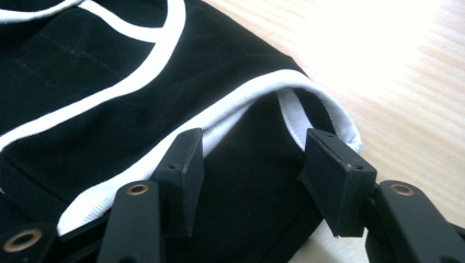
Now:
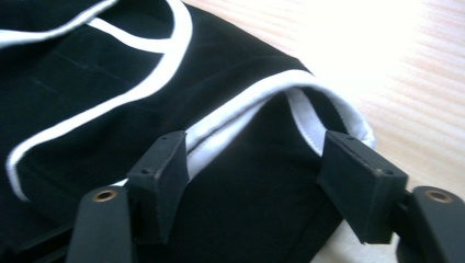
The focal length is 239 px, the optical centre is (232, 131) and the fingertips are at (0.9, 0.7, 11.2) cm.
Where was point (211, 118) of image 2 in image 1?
[246, 87]
